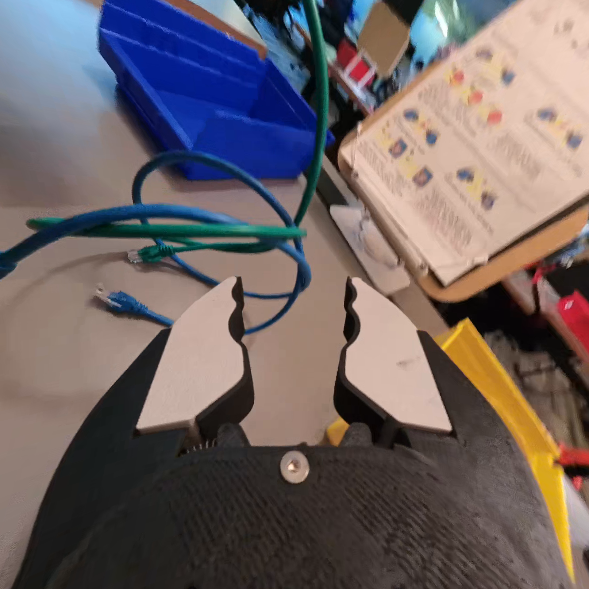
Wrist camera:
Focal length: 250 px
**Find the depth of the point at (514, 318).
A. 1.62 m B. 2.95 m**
A.

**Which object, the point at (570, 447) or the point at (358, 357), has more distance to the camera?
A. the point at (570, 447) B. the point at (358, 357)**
A.

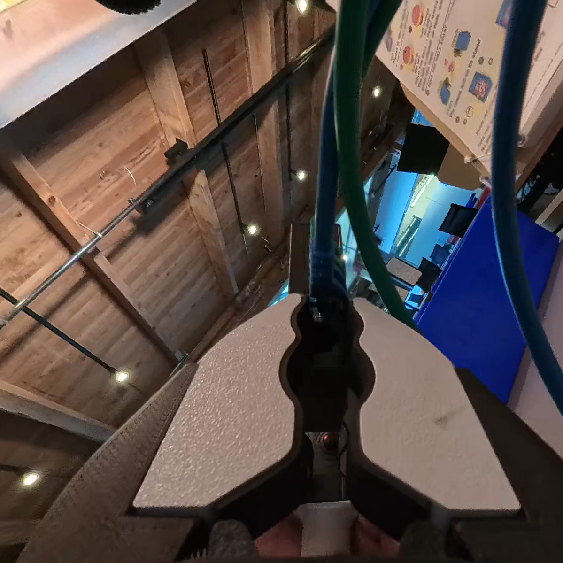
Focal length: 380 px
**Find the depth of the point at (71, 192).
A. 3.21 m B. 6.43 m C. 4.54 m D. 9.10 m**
A.

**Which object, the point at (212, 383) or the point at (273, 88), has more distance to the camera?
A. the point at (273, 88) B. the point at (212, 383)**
A.

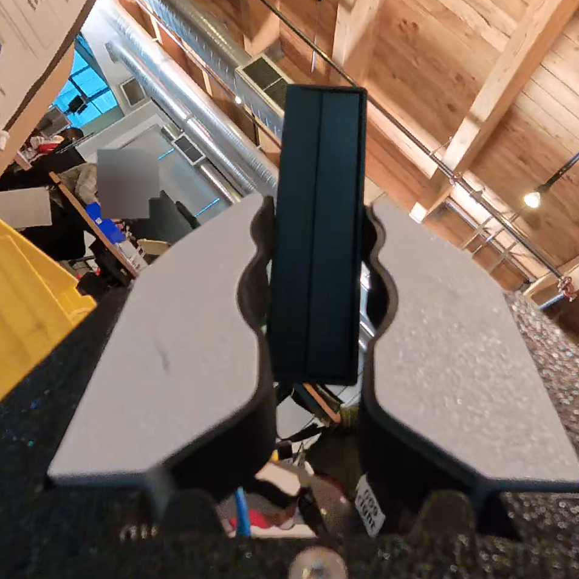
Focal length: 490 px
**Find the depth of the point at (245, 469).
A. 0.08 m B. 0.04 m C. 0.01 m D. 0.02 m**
A.

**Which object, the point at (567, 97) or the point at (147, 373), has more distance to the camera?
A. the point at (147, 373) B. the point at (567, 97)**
B.

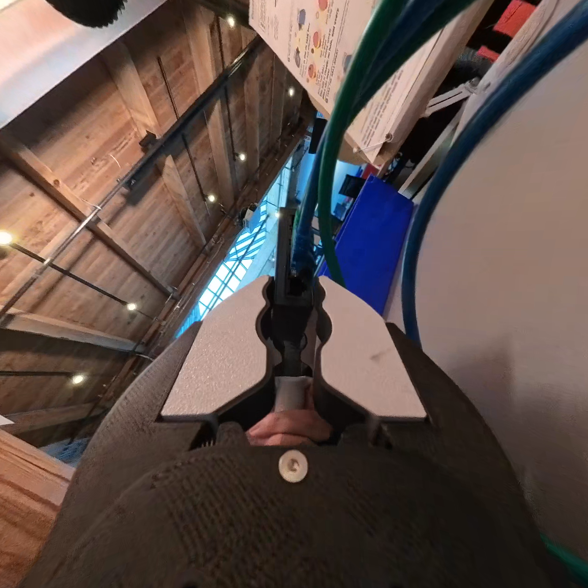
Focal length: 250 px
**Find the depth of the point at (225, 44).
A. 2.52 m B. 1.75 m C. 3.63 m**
C.

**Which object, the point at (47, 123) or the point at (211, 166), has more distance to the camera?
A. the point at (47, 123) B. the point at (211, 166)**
B.

